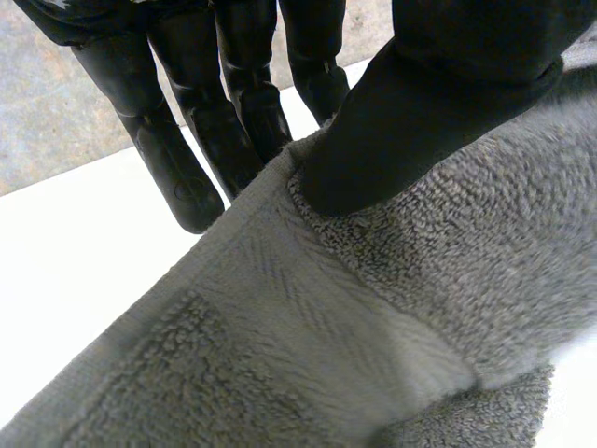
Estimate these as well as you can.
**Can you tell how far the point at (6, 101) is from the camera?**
55.5 centimeters.

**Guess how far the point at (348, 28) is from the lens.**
70.1 centimeters.

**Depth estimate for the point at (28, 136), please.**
58.4 centimeters.

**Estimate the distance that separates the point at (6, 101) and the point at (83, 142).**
11.2 centimeters.

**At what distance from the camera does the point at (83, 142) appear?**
61.6 centimeters.

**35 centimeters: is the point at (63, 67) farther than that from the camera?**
Yep.

